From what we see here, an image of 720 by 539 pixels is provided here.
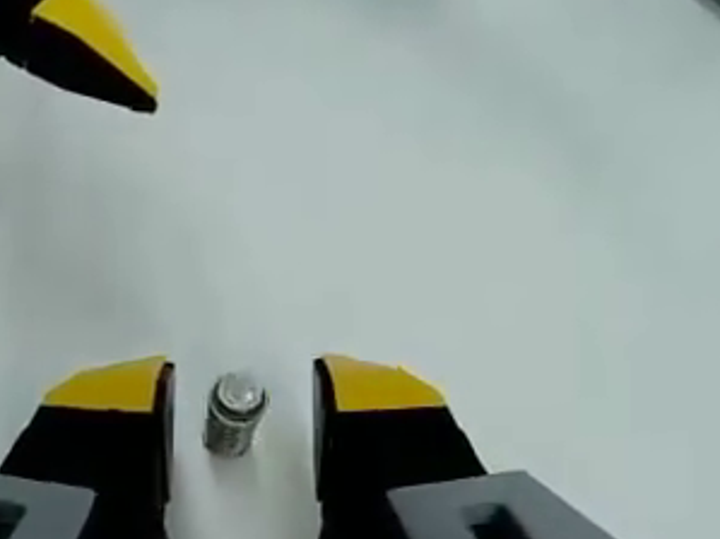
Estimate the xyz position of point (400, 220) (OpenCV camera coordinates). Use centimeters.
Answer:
(2.0, -2.4, 25.1)

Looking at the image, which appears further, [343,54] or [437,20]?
[437,20]

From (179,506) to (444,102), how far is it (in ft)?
0.896

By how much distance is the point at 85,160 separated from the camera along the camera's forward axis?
0.220 meters

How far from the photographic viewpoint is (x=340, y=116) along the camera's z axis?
28.5 centimetres

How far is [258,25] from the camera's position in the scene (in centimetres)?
32.3

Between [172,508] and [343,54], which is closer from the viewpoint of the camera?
[172,508]

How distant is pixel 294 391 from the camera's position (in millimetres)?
190

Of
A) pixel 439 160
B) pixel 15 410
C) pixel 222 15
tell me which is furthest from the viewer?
pixel 222 15

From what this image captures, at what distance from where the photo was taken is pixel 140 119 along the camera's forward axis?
24.6 centimetres

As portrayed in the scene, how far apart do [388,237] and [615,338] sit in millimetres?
133

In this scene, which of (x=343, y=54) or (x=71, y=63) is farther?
(x=343, y=54)

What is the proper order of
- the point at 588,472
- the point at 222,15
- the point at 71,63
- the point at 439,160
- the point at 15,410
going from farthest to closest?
the point at 222,15
the point at 439,160
the point at 588,472
the point at 15,410
the point at 71,63

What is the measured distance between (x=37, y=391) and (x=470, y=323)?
0.179 m

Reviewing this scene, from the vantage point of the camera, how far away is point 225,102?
0.880ft

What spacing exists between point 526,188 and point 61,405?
26.5cm

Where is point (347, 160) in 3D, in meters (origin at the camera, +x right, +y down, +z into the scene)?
(-0.006, -0.057, 0.265)

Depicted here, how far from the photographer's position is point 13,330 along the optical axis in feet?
0.544

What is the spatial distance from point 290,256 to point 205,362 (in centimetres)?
6.2

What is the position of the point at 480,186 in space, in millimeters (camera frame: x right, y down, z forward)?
(68, -43, 279)

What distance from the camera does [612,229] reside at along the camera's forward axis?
288 mm

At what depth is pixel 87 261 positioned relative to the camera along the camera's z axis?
0.634 ft

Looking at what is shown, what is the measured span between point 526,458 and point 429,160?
16.7 centimetres
